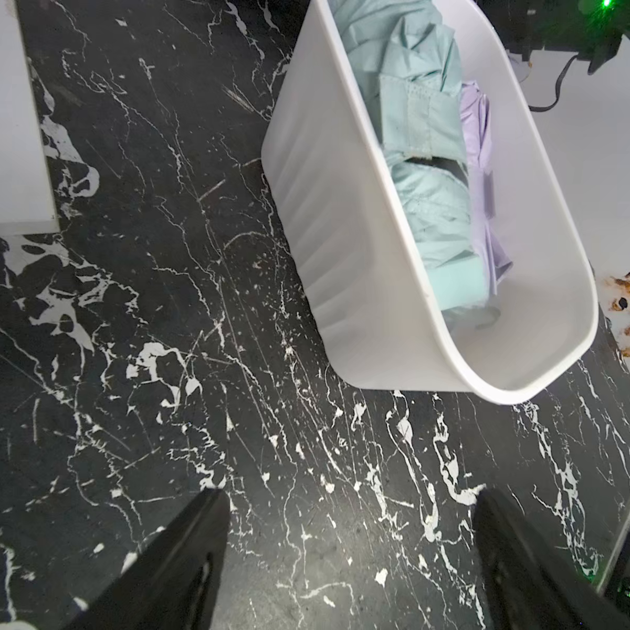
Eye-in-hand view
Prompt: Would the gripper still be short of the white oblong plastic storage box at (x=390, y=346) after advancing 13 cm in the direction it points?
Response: Nope.

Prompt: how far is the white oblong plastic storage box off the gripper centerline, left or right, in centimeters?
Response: Right by 2.0 cm.

